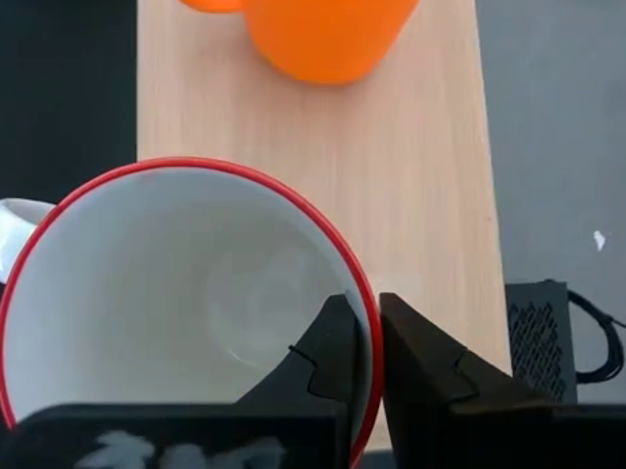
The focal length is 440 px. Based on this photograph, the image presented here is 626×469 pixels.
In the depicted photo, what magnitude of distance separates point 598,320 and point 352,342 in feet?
3.501

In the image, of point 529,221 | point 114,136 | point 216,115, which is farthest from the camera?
point 529,221

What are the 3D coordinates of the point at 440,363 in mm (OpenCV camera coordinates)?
(20, 20, 67)

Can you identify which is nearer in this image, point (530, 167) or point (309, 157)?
point (309, 157)

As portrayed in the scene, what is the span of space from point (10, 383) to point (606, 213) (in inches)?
56.60

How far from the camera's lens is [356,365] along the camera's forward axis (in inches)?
3.19

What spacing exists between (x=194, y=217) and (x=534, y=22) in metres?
1.479

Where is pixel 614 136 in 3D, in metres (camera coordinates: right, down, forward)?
(0.886, -0.288, 1.258)

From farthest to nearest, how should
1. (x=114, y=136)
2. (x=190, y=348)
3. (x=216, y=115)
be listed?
(x=114, y=136) > (x=216, y=115) > (x=190, y=348)

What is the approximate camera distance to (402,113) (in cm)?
25.1

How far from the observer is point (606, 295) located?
1178 mm

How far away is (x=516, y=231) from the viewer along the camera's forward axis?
3.818 feet

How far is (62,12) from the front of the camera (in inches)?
14.70

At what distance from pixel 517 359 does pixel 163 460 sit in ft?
2.353

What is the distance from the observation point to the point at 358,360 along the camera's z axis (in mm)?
82

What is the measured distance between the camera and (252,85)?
24.1cm

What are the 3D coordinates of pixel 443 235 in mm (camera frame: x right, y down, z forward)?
(73, 0, 242)

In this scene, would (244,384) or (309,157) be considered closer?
(244,384)

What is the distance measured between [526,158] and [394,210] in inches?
44.31

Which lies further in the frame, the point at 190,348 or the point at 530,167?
the point at 530,167

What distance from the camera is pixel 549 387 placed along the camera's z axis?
0.651 meters

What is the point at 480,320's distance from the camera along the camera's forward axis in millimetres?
236

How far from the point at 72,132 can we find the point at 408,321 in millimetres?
365
